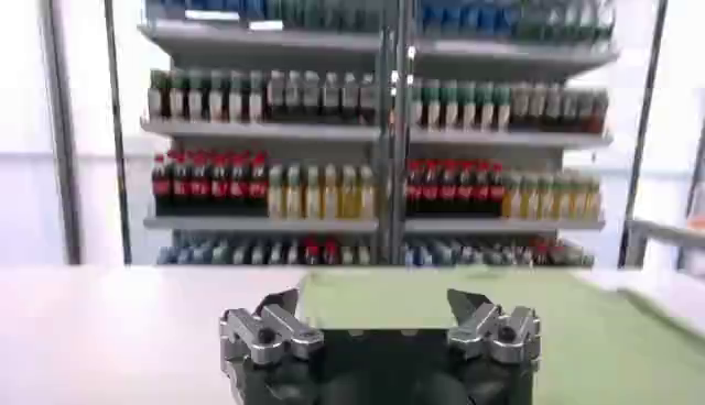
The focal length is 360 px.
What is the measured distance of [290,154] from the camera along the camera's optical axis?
1.682 metres

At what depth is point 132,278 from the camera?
647 mm

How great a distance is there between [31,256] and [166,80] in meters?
1.347

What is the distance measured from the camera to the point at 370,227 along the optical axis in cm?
144.1

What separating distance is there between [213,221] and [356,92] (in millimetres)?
746

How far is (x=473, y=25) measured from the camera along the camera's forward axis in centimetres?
146.1

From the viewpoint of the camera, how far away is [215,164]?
4.588 ft

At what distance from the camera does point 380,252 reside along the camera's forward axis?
4.745ft

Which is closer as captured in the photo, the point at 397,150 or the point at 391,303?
the point at 391,303

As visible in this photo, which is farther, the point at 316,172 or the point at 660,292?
the point at 316,172

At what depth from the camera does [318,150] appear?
5.543 ft

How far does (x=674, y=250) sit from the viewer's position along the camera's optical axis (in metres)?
2.392

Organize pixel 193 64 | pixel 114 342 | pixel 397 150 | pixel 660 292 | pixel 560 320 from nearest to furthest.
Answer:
pixel 114 342 < pixel 560 320 < pixel 660 292 < pixel 397 150 < pixel 193 64

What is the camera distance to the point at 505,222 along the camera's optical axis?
59.18 inches

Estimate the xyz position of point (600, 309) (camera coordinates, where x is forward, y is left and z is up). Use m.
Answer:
(0.598, -0.410, -0.170)

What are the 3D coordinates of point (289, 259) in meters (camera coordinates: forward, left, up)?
(1.452, 0.257, -0.206)

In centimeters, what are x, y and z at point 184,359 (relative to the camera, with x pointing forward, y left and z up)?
(43.1, 20.2, -18.1)

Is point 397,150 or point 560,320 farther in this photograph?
point 397,150

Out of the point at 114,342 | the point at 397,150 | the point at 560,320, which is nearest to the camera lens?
the point at 114,342

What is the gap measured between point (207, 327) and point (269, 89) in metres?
1.084

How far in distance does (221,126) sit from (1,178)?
137.8 centimetres

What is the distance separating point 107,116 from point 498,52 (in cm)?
192.5

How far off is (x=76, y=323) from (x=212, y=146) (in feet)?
4.136
